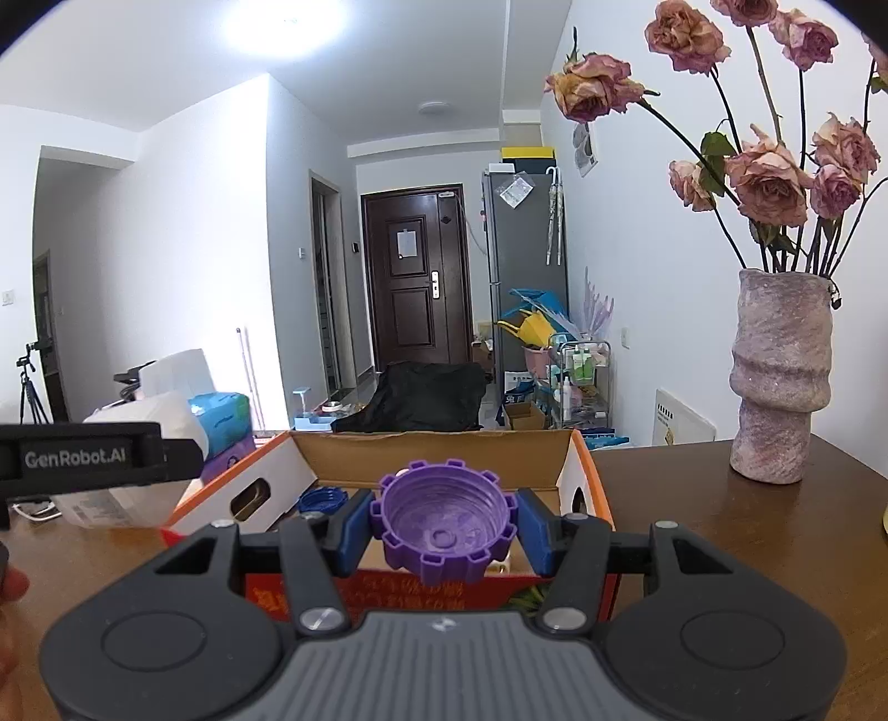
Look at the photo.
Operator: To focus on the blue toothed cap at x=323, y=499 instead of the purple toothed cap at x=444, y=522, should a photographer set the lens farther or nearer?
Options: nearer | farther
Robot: farther
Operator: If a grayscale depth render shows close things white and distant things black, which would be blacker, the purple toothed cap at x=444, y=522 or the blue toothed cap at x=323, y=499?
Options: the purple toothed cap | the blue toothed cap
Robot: the blue toothed cap
